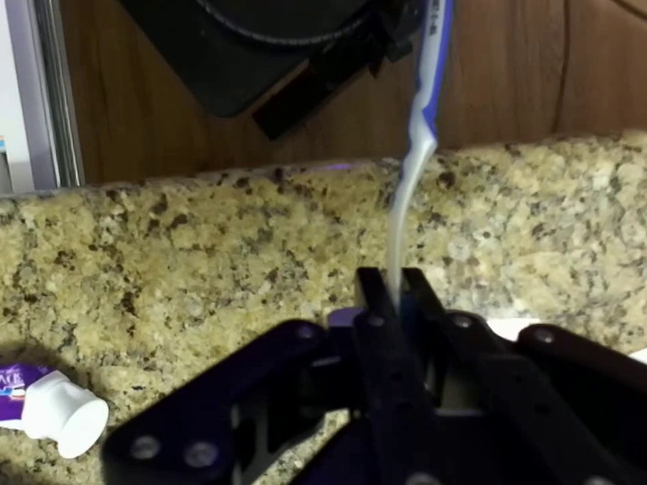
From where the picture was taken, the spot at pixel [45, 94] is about 35.9 centimetres away.
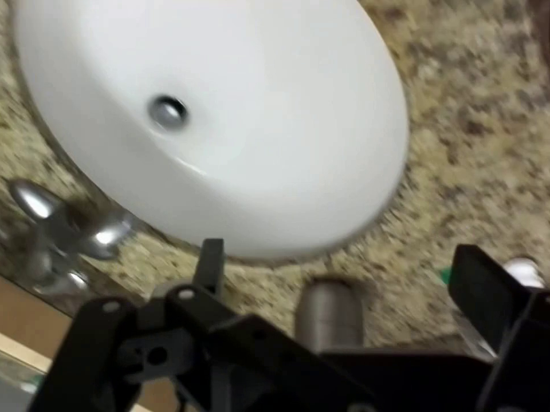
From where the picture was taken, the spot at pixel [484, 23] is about 31.4 centimetres away.
